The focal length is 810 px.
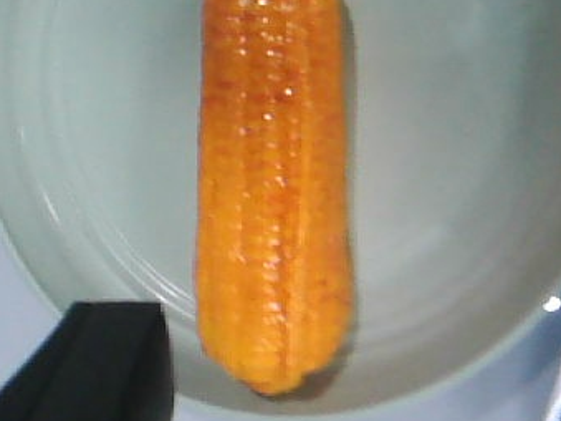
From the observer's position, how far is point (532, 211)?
0.22m

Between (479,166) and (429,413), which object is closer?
(479,166)

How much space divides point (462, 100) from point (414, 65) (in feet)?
0.06

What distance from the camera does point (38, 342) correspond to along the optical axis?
298 mm

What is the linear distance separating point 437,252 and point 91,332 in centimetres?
14.8

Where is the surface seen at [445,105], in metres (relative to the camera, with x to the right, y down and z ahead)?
(0.048, -0.030, 0.230)

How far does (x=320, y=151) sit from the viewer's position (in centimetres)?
21.7

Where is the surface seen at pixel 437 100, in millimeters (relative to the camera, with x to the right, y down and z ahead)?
(45, -32, 231)

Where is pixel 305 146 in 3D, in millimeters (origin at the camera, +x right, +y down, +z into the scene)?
(6, -17, 213)

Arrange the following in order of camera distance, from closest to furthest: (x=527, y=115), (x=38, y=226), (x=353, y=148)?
(x=527, y=115)
(x=353, y=148)
(x=38, y=226)

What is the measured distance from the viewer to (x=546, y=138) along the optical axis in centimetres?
21.6

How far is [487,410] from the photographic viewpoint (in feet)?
0.80

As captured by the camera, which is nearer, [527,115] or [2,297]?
[527,115]

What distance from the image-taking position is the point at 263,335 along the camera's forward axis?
0.712 feet

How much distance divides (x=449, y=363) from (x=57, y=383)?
5.72 inches

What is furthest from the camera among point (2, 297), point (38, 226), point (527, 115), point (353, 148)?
point (2, 297)

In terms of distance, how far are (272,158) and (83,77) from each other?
3.49 inches

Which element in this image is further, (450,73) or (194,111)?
(194,111)

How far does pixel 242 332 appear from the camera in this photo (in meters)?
0.22

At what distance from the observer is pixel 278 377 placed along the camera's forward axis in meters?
0.22

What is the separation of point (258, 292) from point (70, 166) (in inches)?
3.57

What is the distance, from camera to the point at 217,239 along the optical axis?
0.22m

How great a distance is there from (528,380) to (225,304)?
93mm
